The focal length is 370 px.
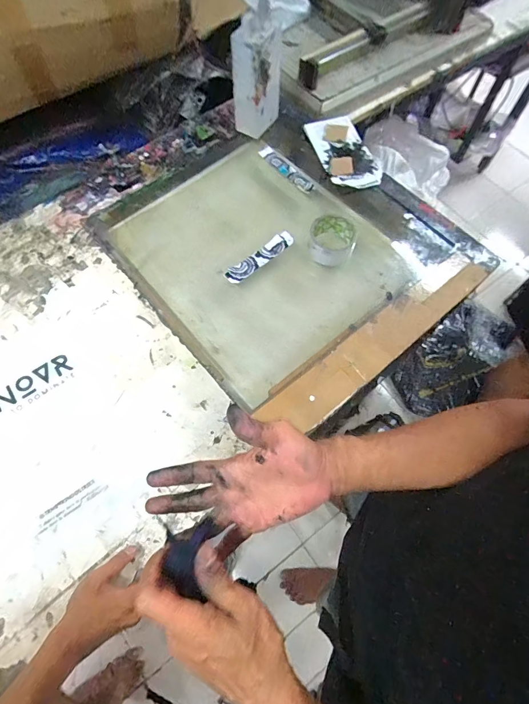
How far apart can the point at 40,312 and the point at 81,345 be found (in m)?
0.105

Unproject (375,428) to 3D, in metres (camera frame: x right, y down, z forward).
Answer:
(0.356, 0.245, 1.191)

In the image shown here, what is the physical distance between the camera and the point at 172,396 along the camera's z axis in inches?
24.24

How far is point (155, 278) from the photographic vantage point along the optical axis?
0.732 metres

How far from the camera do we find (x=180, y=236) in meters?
0.749

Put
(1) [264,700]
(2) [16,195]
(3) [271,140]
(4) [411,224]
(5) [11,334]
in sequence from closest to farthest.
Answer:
(1) [264,700], (5) [11,334], (4) [411,224], (3) [271,140], (2) [16,195]

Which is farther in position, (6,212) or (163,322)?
(6,212)

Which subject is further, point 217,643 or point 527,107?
point 527,107

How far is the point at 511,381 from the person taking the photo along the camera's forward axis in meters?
1.040

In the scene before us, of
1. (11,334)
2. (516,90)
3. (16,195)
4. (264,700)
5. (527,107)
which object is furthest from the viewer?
(527,107)

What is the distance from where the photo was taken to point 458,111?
4.614ft

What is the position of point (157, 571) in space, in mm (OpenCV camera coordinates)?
(-82, 168, 283)

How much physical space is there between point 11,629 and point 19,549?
9.4cm

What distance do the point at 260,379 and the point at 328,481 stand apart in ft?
1.073

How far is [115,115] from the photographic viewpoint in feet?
2.978

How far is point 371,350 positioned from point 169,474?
42.0cm

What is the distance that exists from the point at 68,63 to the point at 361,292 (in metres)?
0.671

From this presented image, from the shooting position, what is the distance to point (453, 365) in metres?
1.354

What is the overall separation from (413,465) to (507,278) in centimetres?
169.4

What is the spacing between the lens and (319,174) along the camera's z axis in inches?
31.89

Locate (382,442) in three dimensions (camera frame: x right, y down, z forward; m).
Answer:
(0.118, 0.091, 0.371)

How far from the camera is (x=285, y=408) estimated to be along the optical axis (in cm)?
60.6

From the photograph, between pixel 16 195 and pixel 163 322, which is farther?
pixel 16 195
